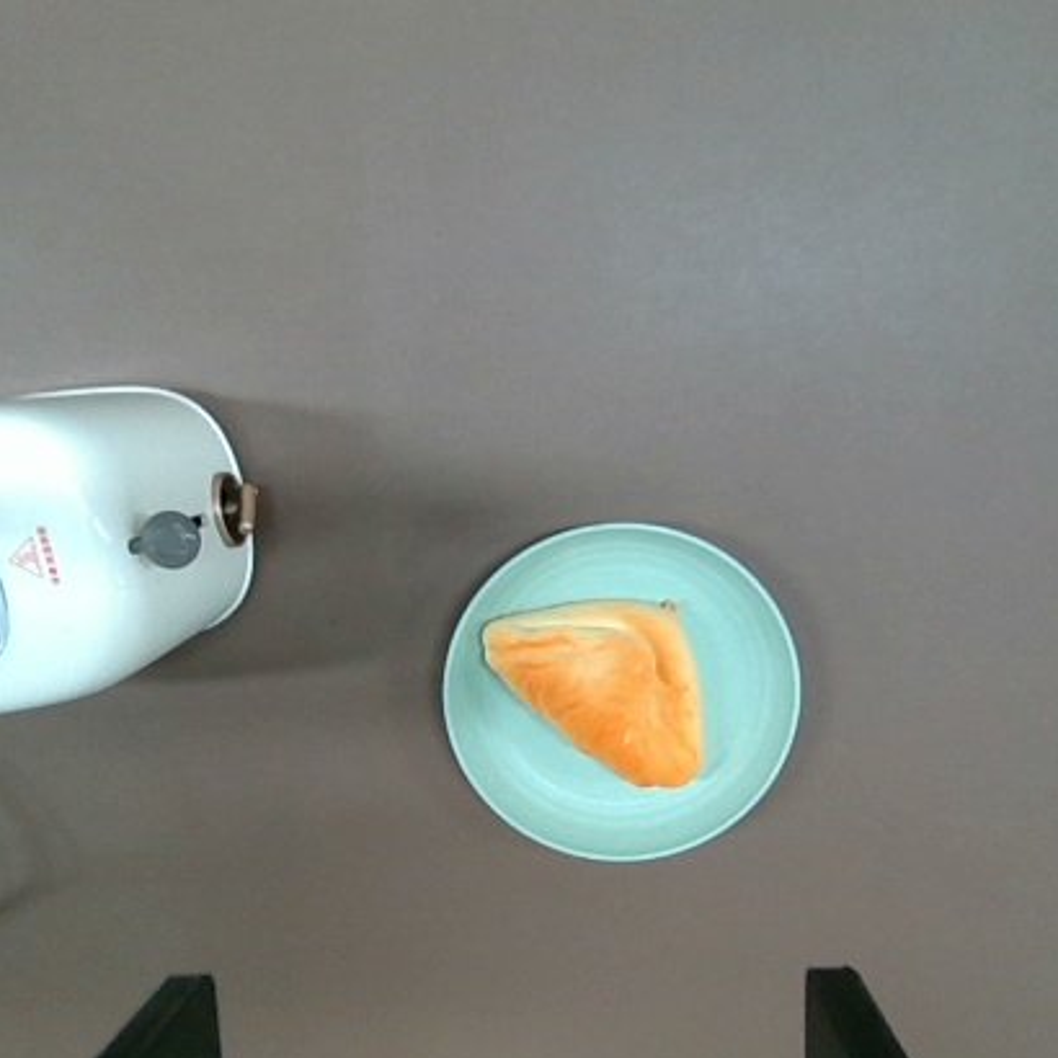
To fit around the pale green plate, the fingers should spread twenty centimetres.
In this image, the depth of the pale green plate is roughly fifty-eight centimetres.
